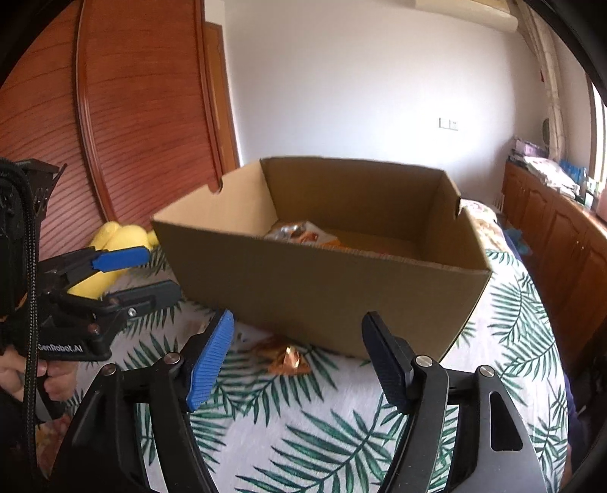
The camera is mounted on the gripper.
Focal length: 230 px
In the real scene, the palm-print bedspread near (342, 436) and the coppery foil packet near (286, 358) are separated by 82 mm, point to point.
The palm-print bedspread near (342, 436) has a depth from the camera of 137 mm.
From the viewpoint of this photo, the coppery foil packet near (286, 358) is 179 mm away.
From the viewpoint of this photo, the cardboard box near (323, 288) is 157 mm away.
Seen from the camera, of the surface at (408, 100) and the surface at (351, 310) the further one is the surface at (408, 100).
The surface at (422, 248) lies at roughly 305 mm from the camera.
